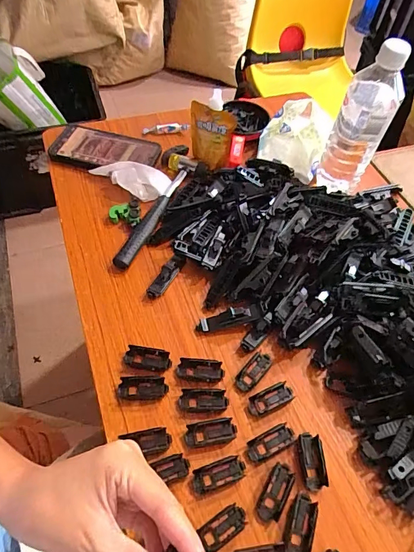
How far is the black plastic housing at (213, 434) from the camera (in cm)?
38.1
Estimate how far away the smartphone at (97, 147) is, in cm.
60.3
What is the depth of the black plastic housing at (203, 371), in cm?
41.7
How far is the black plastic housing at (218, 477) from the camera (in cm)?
36.1
